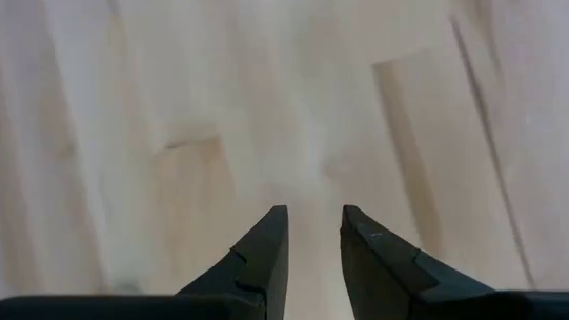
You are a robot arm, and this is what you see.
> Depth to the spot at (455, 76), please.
16.9 centimeters
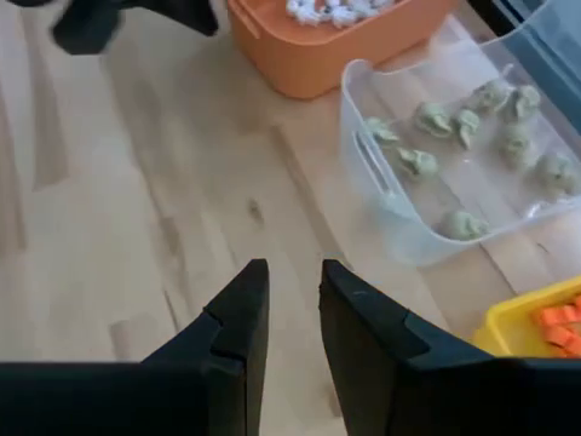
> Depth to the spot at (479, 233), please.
28.5 centimeters
